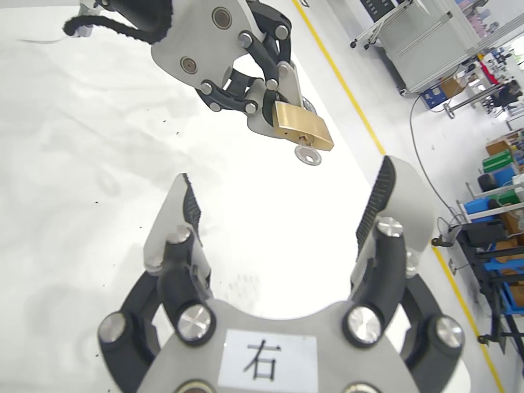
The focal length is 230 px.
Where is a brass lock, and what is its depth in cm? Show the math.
Pixel: (299, 125)
Opposite edges: (272, 117), (329, 134)
Span in the image = √((329 - 272)² + (134 - 117)²) = 59 px
Physical span ≈ 4.3 cm
Depth = focal length × physical span / span in the image = 230 × 4.3 / 59 = 16.8 cm
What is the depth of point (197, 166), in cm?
32.1
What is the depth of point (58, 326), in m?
0.191
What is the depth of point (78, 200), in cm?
23.5
